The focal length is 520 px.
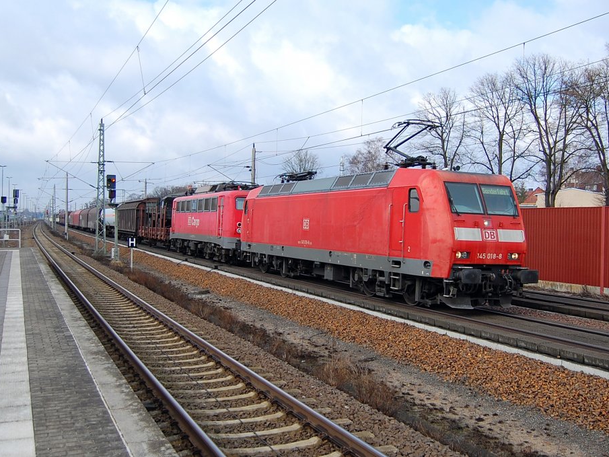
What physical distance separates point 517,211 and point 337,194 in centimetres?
495

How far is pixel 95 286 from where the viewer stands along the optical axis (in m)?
16.6

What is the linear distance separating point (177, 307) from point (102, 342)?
13.1 ft

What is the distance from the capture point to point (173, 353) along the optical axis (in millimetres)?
8506

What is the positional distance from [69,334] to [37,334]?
1.67 ft

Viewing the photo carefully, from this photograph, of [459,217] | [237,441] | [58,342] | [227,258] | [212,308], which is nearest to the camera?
[237,441]

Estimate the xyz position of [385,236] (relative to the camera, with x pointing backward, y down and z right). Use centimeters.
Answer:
(-1252, 19, 194)

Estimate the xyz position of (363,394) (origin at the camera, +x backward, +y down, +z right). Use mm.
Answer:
(-6520, 2067, 732)

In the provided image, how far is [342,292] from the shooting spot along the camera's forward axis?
14.9 meters

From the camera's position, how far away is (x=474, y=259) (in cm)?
1097

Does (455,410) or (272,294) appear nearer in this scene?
(455,410)

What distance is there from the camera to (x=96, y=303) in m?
13.1

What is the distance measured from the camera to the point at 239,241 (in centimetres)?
2255

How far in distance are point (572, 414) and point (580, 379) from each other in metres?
1.12

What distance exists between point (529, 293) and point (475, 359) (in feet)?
28.0

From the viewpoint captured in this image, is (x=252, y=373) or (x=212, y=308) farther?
(x=212, y=308)

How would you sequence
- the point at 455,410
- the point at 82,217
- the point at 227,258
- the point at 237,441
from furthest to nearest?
1. the point at 82,217
2. the point at 227,258
3. the point at 455,410
4. the point at 237,441

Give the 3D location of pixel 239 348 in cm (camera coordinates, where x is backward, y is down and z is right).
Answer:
(-860, 196, -105)

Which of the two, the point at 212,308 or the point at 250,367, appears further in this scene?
the point at 212,308

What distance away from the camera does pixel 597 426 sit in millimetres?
5682

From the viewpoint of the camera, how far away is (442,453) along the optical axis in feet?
15.2

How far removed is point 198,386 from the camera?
21.9 feet

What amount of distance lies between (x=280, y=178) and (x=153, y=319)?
923 cm
